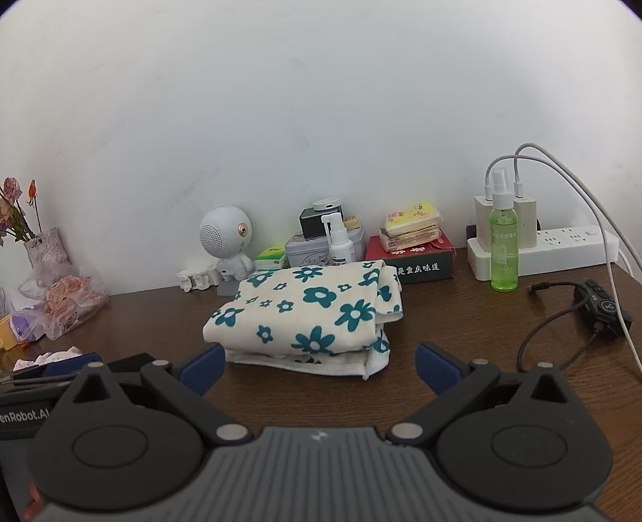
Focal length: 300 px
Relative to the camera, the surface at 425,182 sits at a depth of 393 millimetres.
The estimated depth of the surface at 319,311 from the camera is 239 millimetres.
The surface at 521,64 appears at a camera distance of 275 millimetres.
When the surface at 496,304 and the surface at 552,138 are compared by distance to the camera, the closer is the surface at 496,304.
